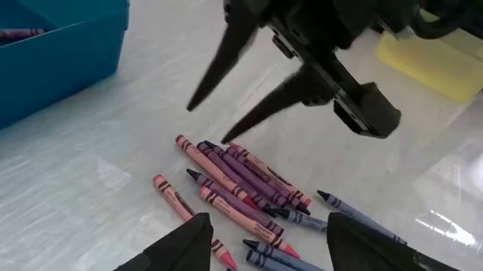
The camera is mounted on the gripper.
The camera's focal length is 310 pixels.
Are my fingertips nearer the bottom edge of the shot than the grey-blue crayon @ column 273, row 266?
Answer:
No.
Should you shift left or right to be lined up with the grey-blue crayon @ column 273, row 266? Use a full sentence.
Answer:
With the gripper as reference, the grey-blue crayon @ column 273, row 266 sits to the right.
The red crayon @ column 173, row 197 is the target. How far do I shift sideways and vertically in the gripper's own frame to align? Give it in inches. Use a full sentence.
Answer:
To line the gripper up with the red crayon @ column 173, row 197 in its own frame, it should move 2.4 inches left and 1.5 inches down.
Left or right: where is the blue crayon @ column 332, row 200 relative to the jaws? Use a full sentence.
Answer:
From the hand's current position, the blue crayon @ column 332, row 200 is to the right.
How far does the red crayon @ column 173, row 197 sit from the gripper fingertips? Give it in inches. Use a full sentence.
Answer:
The gap between the jaw tips and the red crayon @ column 173, row 197 is about 5.3 inches.
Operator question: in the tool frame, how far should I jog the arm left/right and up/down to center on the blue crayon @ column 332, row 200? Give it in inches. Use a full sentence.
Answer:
The in-plane displacement from the gripper axis to the blue crayon @ column 332, row 200 amounts to 2.8 inches right and 2.4 inches down.
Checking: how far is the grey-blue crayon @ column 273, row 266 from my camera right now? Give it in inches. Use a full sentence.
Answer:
The z-distance from the camera to the grey-blue crayon @ column 273, row 266 is 8.5 inches.
